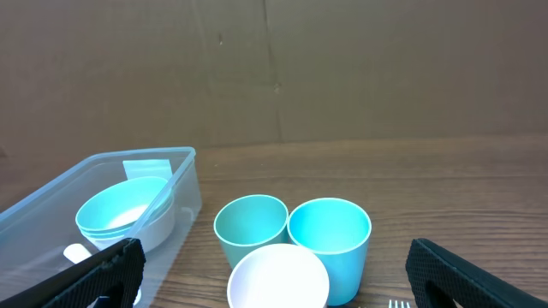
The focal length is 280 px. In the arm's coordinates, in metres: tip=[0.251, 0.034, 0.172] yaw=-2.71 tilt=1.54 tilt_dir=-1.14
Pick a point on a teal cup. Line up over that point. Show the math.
Teal cup: pixel (330, 222)
Going straight down, the gripper lands: below the image
Offset right in the image: about 0.046 m
Offset up in the image: about 0.160 m
Image right, in the arm's axes = (cos(yaw), sin(yaw)) = (cos(-2.71), sin(-2.71)) = (-0.908, -0.418)
Image up, in the arm's axes = (-sin(yaw), cos(yaw)) = (0.418, -0.908)
Move = offset right * image right + offset up * image up = 0.046 * (-0.908, -0.418) + 0.160 * (0.418, -0.908) = (0.025, -0.165) m
Goal = tip + move = (0.251, 0.034) + (0.025, -0.165) = (0.276, -0.131) m
Length of the move = sqrt(0.025^2 + (-0.165)^2) = 0.167 m
Lined up already (within 0.02 m)? 0.167 >= 0.02, so no
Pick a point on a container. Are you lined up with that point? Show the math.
Container: pixel (38, 228)
Going straight down, the gripper lands: below the image
Offset right in the image: about -0.314 m
Offset up in the image: about 0.201 m
Image right, in the arm's axes = (cos(yaw), sin(yaw)) = (cos(-2.71), sin(-2.71)) = (-0.908, -0.418)
Image up, in the arm's axes = (-sin(yaw), cos(yaw)) = (0.418, -0.908)
Move = offset right * image right + offset up * image up = -0.314 * (-0.908, -0.418) + 0.201 * (0.418, -0.908) = (0.369, -0.051) m
Goal = tip + move = (0.251, 0.034) + (0.369, -0.051) = (0.620, -0.017) m
Length of the move = sqrt(0.369^2 + (-0.051)^2) = 0.373 m
Lined up (within 0.02 m)? 0.373 >= 0.02, so no
